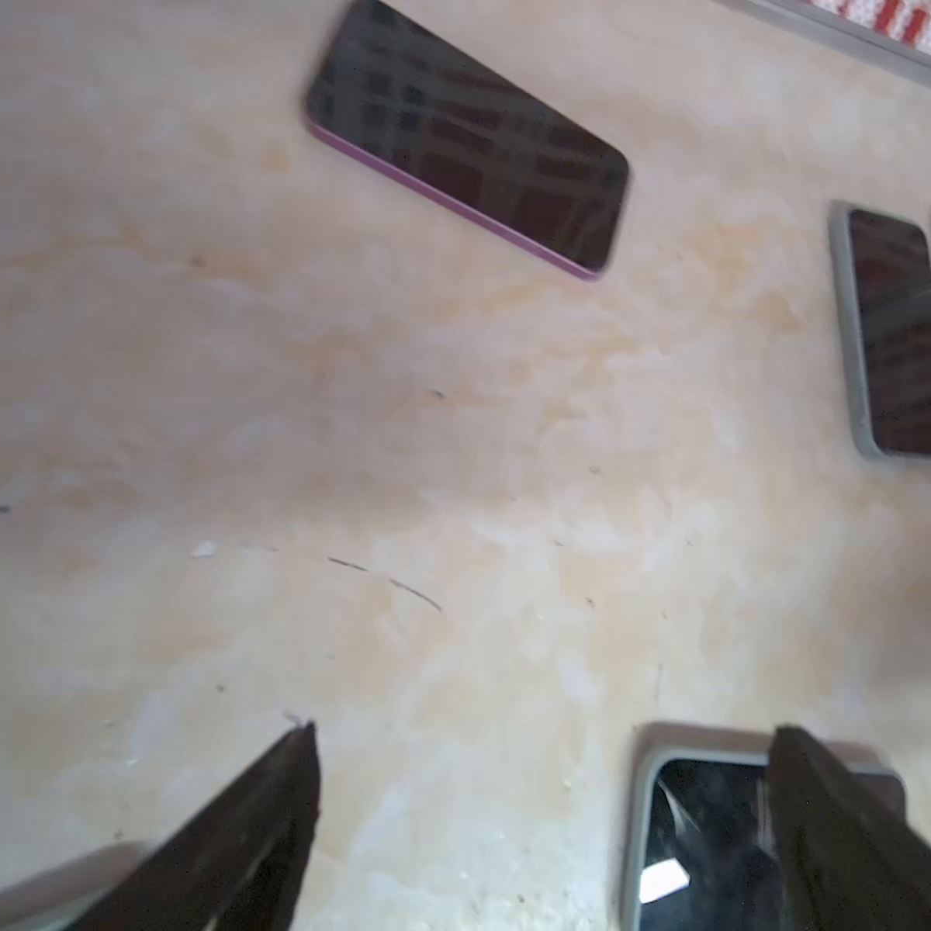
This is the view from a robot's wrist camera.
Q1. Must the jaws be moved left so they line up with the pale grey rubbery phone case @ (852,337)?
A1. no

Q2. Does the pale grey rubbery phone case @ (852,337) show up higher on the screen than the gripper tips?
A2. Yes.

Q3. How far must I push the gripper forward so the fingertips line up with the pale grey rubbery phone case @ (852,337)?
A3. Roughly 0.238 meters.

